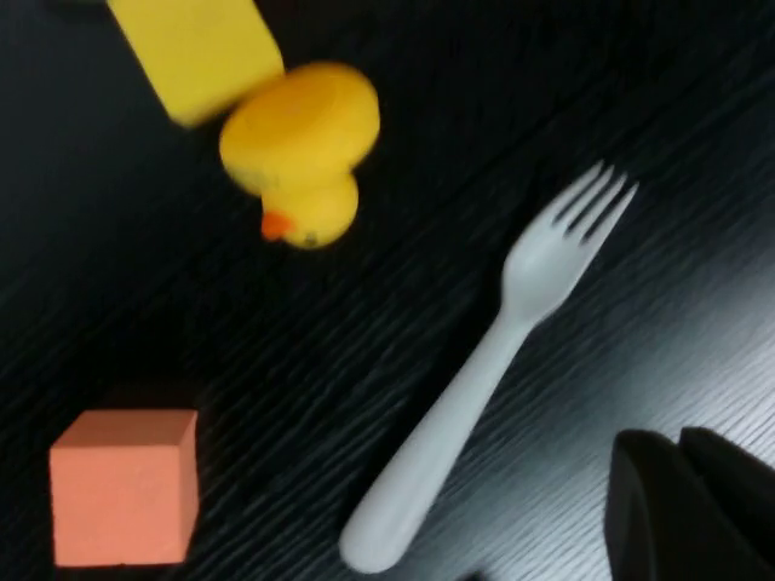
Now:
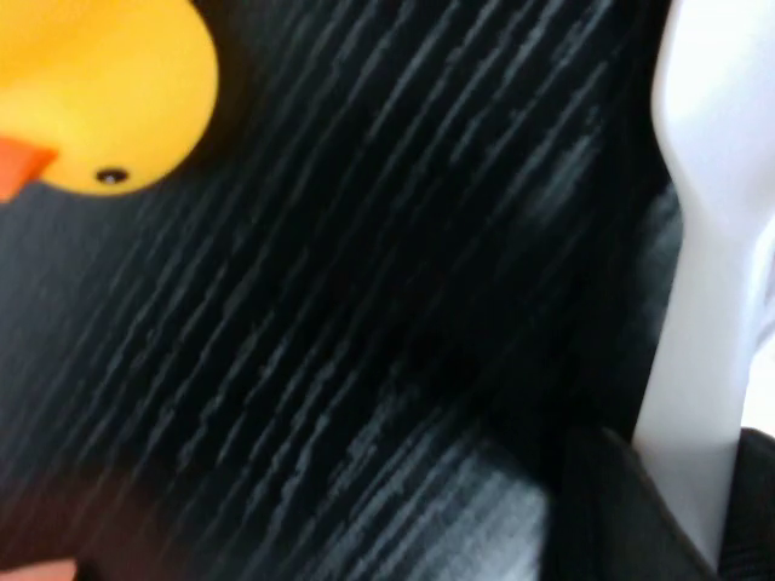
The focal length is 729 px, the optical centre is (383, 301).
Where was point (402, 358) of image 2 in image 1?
[390, 350]
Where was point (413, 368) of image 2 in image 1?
[393, 356]
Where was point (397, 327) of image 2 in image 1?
[392, 333]
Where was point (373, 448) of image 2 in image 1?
[363, 392]
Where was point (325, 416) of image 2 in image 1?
[344, 370]
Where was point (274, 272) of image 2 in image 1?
[341, 292]
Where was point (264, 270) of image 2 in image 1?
[337, 290]
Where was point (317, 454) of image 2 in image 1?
[335, 388]
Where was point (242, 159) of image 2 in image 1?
[343, 237]
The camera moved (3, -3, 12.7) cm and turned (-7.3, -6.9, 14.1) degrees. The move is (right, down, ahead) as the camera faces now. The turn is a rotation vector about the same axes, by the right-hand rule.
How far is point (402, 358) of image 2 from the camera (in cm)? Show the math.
Same point in image 1: (390, 350)
Lens distortion: small
Without the rotation = (390, 350) rotated by (7.3, 6.9, -14.1) degrees = (478, 244)
Disparity in y = 244 - 358 = -114 px
Pixels from centre = 244 - 301 = -57 px
Depth = (focal length × move down - pixels from centre × move ahead) / disparity = (729 × (-3) - (-57) × 12.7) / (-114) = (-2187 - (-723.9)) / (-114) = -1463.1 / (-114) = 12.8 cm
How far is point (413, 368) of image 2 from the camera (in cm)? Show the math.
Same point in image 1: (393, 356)
Lens distortion: small
Without the rotation = (393, 356) rotated by (7.3, 6.9, -14.1) degrees = (482, 249)
Disparity in y = 249 - 368 = -119 px
Pixels from centre = 249 - 301 = -52 px
Depth = (focal length × move down - pixels from centre × move ahead) / disparity = (729 × (-3) - (-52) × 12.7) / (-119) = (-2187 - (-660.4)) / (-119) = -1526.6 / (-119) = 12.8 cm
